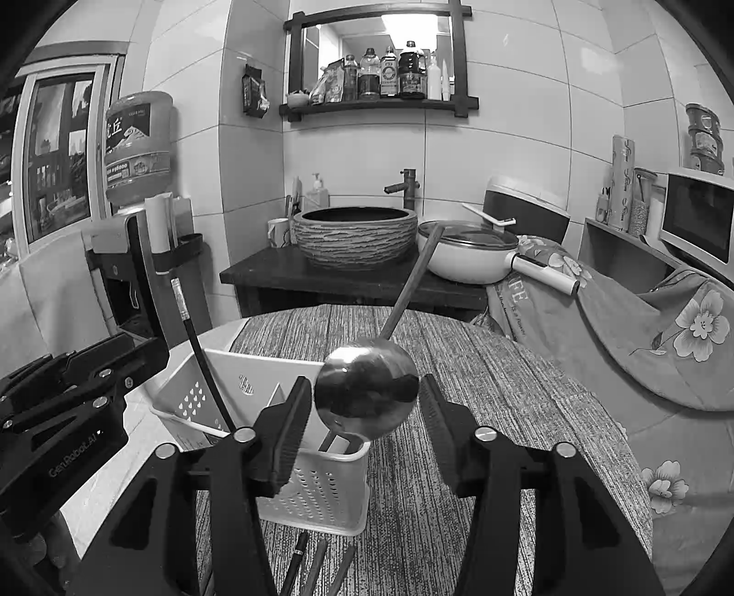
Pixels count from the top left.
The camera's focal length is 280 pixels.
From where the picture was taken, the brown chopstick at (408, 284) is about 16.7 centimeters away.
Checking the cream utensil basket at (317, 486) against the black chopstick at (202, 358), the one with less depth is the cream utensil basket.
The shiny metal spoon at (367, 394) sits 11.3 centimeters from the camera.
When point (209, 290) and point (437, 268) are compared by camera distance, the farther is point (209, 290).
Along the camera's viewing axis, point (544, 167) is 82.2 centimeters out.
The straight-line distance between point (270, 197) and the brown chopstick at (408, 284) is 104.2 centimeters.
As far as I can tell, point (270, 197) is 102.2 centimeters from the camera.
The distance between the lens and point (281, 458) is 7.2 centimeters.
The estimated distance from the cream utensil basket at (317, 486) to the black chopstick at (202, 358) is 12.4 centimeters.
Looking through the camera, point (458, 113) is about 79.5 centimeters away.
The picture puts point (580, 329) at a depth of 50.8 centimeters.
